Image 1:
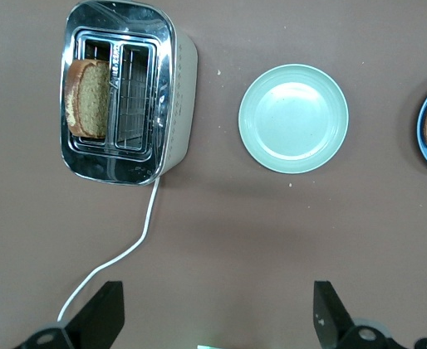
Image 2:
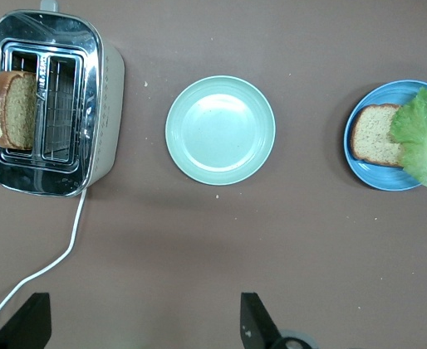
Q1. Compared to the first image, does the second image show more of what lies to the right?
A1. yes

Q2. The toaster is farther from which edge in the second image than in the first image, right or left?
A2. right

